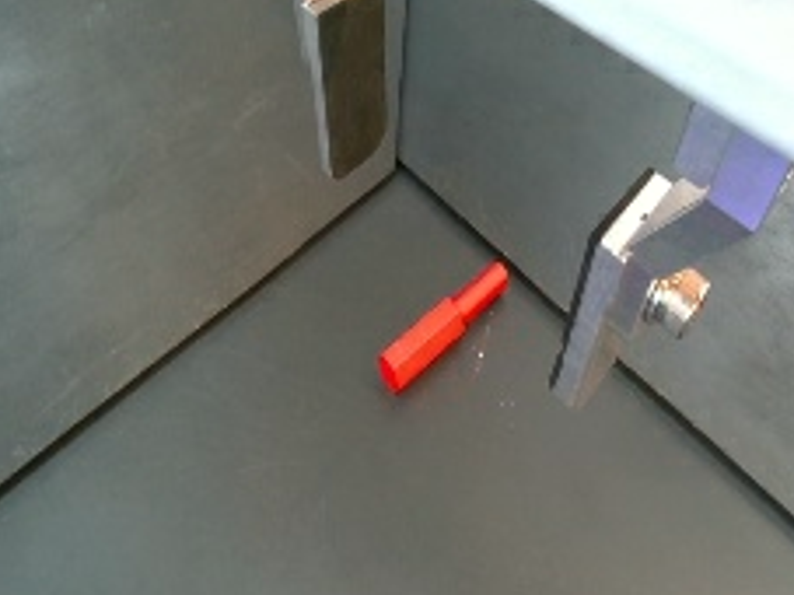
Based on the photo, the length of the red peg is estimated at 10 centimeters.
